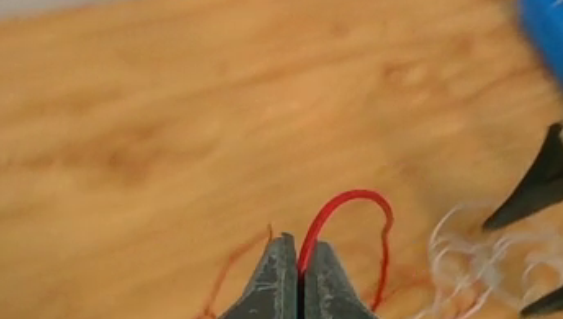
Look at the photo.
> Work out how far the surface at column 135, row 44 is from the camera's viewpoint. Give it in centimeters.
I'd estimate 62.8 cm.
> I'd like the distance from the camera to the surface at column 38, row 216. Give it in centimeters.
Approximately 52.2 cm.
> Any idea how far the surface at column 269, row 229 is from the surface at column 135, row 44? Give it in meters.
Straight line: 0.202 m.
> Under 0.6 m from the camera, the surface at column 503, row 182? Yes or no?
No.
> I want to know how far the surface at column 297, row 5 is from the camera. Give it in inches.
That's 28.6 in.
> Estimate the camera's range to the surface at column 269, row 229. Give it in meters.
0.589 m or so.
